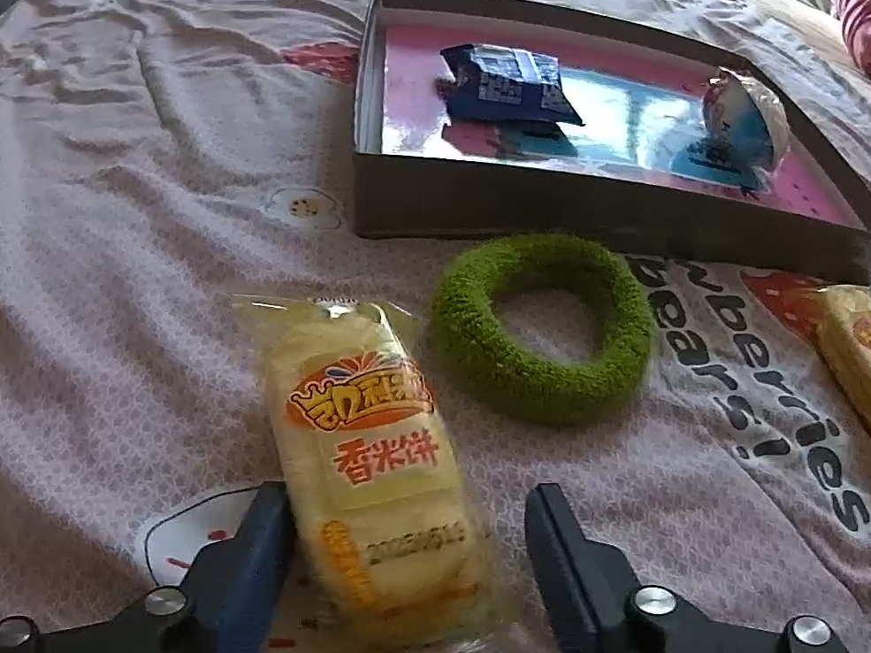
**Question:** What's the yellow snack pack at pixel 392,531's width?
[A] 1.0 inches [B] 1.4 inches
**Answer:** B

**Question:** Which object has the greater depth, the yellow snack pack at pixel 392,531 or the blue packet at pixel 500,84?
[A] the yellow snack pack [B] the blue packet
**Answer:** B

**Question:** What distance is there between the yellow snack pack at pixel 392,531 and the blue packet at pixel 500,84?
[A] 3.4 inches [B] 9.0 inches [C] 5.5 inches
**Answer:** B

